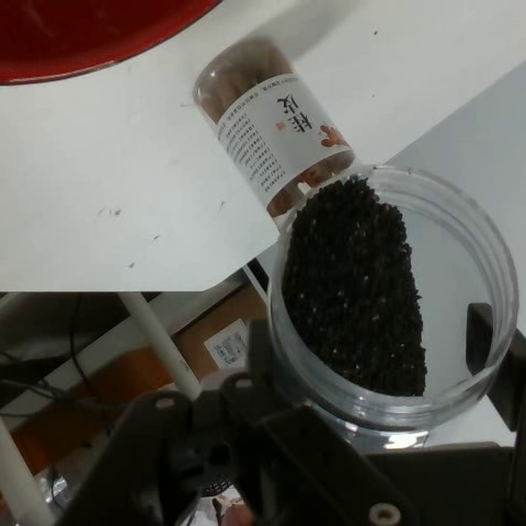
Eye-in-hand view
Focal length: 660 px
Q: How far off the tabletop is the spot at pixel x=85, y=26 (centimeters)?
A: Approx. 5.0cm.
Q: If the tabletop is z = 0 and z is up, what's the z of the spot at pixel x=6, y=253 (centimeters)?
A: Approx. 0.0cm.
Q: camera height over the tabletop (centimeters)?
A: Approx. 19.2cm.
